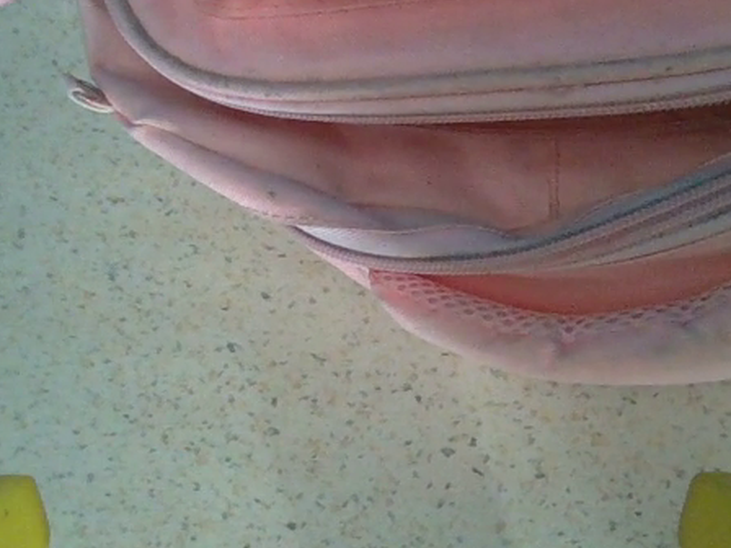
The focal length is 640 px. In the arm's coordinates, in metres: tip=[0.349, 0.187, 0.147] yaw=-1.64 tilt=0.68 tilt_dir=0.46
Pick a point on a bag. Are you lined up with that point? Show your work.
Bag: pixel (467, 77)
Spot straight below the gripper: (512, 412)
Offset right in the image ≈ 0.008 m, ignoring height (the point only appears left of the landing spot because of the viewpoint)
Offset up in the image ≈ 0.083 m
Image right, in the arm's axes = (cos(yaw), sin(yaw)) = (cos(-1.64), sin(-1.64)) = (-0.069, -0.998)
Image up, in the arm's axes = (-sin(yaw), cos(yaw)) = (0.998, -0.069)
Move = offset right · image right + offset up · image up = 0.008 · (-0.069, -0.998) + 0.083 · (0.998, -0.069) = (0.082, -0.014) m
New position = tip + move = (0.349, 0.187) + (0.082, -0.014) = (0.431, 0.173) m
Length of the move = √(0.082² + (-0.014)²) = 0.083 m
Lined up (within 0.02 m)? 0.083 ≥ 0.02, so no
